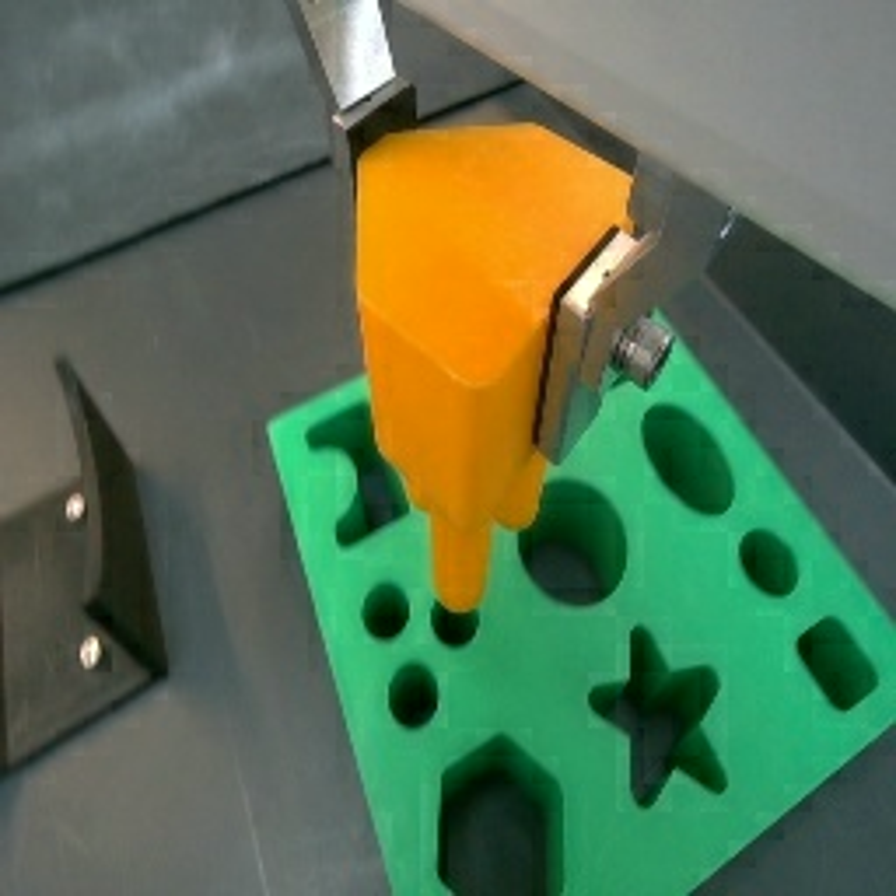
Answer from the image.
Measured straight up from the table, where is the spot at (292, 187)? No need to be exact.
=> Its height is 0 cm.
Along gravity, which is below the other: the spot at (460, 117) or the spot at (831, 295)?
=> The spot at (460, 117) is lower.
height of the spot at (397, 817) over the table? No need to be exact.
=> Its height is 5 cm.
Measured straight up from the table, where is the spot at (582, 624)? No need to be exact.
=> Its height is 5 cm.
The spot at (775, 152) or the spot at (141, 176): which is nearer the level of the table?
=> The spot at (141, 176) is lower.
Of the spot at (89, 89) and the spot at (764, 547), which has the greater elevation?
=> The spot at (89, 89) is higher.
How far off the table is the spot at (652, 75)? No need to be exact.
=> Its height is 25 cm.
